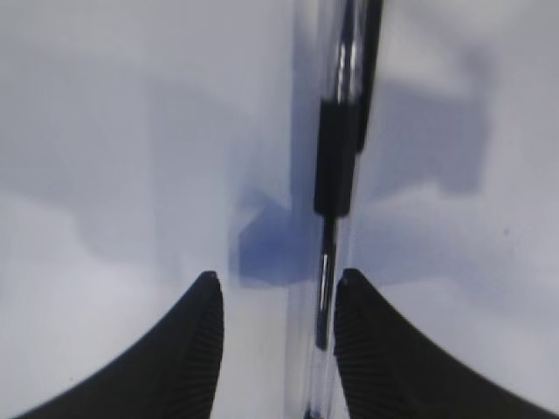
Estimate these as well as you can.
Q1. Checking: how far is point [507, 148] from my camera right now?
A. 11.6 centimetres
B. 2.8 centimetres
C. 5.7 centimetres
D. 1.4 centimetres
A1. A

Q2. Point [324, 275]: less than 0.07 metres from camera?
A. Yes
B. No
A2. B

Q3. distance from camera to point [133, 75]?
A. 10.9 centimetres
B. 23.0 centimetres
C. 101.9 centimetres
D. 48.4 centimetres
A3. A

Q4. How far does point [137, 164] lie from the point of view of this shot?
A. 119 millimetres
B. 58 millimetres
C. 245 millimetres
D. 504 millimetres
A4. A

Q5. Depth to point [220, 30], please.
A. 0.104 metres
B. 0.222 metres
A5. A

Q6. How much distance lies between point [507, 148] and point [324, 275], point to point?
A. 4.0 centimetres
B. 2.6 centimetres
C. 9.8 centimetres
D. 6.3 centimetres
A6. D

